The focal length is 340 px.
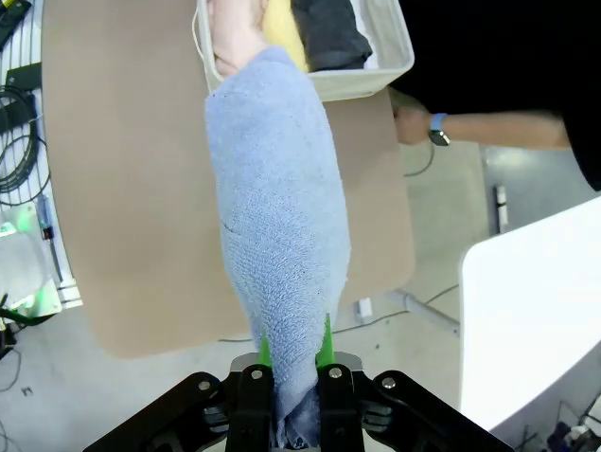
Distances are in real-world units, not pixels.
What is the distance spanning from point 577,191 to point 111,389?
3272 millimetres

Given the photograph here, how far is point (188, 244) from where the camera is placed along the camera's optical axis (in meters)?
0.519

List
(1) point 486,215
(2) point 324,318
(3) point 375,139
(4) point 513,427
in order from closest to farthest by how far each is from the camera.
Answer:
1. (2) point 324,318
2. (3) point 375,139
3. (1) point 486,215
4. (4) point 513,427

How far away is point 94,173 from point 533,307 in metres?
1.040

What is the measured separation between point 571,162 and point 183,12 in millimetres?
2664

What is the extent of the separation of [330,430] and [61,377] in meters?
1.776

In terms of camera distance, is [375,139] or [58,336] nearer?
[375,139]

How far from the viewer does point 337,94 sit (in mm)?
508

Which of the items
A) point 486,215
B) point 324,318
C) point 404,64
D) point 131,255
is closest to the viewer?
point 324,318

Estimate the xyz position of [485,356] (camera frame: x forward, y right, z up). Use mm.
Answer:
(723, 459, -322)

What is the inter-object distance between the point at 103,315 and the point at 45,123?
1.096ft

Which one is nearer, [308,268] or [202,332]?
[308,268]

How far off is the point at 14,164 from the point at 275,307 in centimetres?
74.8

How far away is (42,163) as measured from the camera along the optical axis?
56.0 centimetres

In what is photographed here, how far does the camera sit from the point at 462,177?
1.690 meters

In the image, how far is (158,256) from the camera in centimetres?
50.8

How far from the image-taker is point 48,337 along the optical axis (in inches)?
47.92

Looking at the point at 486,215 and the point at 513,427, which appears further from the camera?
the point at 513,427

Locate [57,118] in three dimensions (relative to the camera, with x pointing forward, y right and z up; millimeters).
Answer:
(440, -396, 177)

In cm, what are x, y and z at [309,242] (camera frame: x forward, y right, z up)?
(13.9, 0.4, -0.7)

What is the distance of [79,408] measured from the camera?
1.275 meters

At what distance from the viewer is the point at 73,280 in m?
0.603

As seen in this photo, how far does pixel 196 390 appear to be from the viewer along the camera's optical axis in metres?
0.092
